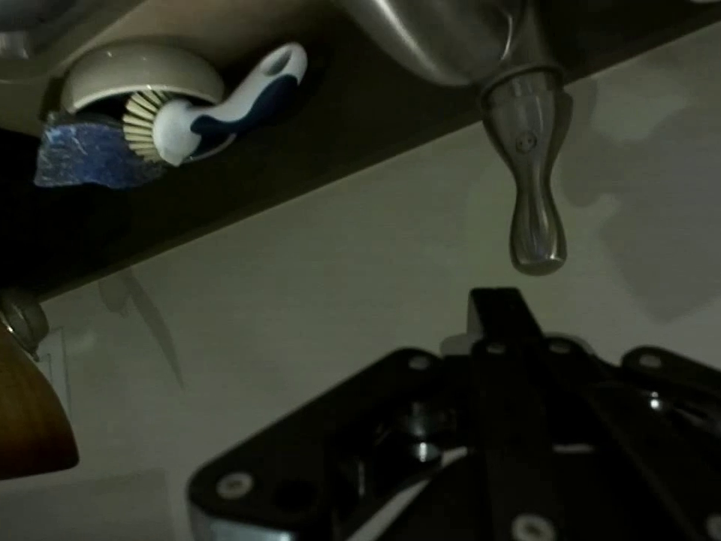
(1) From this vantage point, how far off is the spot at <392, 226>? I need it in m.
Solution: Depth: 0.450 m.
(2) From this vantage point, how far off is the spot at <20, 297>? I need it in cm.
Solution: The depth is 52.1 cm.
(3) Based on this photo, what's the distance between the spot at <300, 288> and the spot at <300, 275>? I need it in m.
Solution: About 0.012 m, straight-line.
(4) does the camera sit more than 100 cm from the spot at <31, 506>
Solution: no
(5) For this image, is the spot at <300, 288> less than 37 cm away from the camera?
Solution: no
